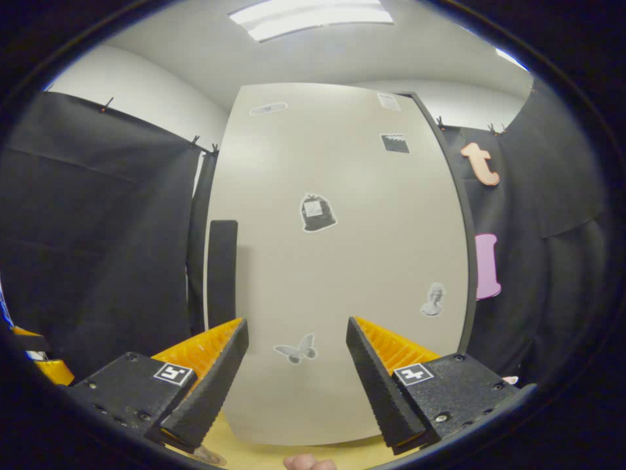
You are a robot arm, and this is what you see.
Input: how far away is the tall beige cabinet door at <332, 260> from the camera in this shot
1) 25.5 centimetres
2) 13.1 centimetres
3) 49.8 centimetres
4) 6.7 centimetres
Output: 1
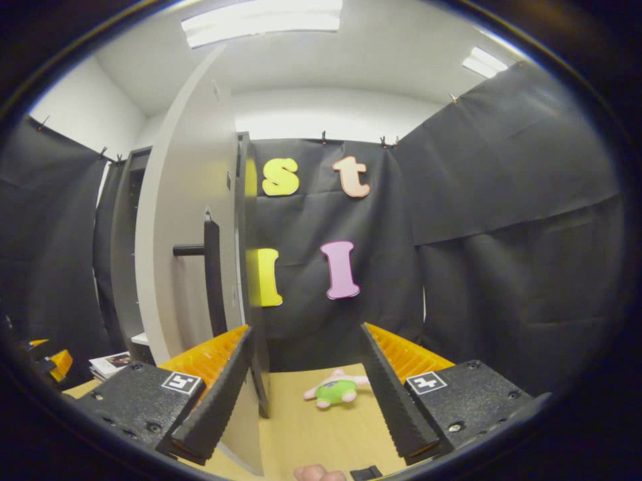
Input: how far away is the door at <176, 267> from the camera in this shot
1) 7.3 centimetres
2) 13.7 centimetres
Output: 2
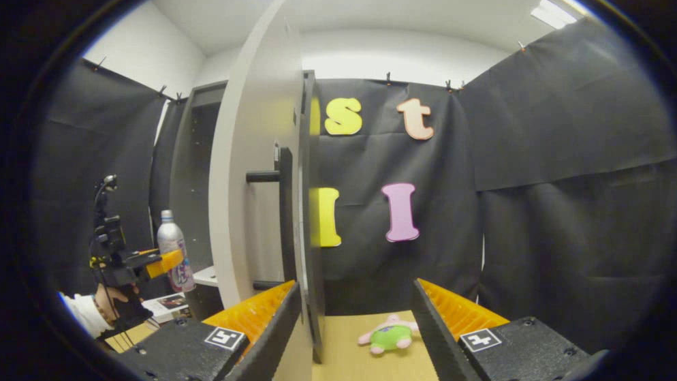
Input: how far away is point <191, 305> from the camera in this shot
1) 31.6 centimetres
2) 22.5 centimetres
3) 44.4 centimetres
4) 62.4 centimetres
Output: 3
